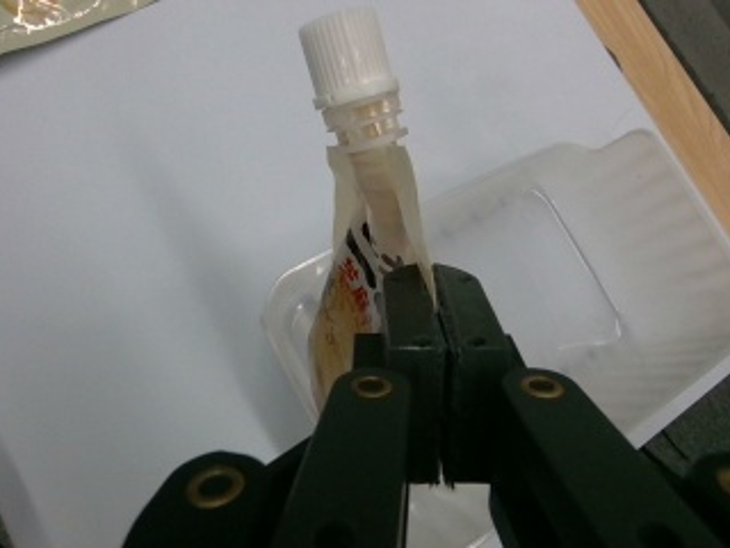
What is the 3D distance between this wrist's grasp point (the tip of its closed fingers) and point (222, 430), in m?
0.20

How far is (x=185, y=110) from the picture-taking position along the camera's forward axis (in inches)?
12.39

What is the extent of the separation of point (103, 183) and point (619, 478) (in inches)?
12.26

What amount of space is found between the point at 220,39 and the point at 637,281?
32.0 centimetres

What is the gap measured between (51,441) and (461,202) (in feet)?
0.91

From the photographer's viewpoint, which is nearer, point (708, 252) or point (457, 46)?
point (708, 252)

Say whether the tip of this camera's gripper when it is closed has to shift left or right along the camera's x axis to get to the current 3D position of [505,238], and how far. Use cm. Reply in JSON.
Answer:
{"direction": "right", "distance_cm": 8.3}

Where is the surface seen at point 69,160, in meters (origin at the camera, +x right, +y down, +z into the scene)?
(-0.172, -0.066, 0.294)

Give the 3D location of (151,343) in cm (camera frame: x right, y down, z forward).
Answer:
(-11.8, 3.9, 27.9)

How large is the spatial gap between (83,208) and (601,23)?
436 millimetres

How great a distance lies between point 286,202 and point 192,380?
0.12 meters

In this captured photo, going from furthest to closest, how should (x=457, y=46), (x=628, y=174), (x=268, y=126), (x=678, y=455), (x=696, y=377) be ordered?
(x=678, y=455) → (x=457, y=46) → (x=268, y=126) → (x=628, y=174) → (x=696, y=377)

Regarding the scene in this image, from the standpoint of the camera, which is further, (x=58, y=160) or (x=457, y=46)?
(x=457, y=46)

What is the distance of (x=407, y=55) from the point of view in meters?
0.36

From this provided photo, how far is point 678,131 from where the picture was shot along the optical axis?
0.42m

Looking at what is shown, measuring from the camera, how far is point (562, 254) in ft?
1.12

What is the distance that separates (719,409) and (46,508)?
4.201 feet

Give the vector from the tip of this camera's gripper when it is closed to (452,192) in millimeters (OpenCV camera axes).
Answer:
(48, -62, 225)

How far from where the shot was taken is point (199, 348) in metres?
0.28

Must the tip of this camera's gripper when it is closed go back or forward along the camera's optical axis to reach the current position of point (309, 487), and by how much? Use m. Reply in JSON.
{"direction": "back", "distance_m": 0.060}

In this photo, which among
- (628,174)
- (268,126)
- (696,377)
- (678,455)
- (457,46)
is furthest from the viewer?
(678,455)

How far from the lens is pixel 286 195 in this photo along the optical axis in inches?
12.37

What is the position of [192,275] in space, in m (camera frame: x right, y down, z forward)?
(-0.100, 0.001, 0.292)

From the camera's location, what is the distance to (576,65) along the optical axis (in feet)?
1.26

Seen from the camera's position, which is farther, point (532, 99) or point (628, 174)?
point (532, 99)

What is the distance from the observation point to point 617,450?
5.5 centimetres

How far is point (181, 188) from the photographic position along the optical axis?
30.2 cm
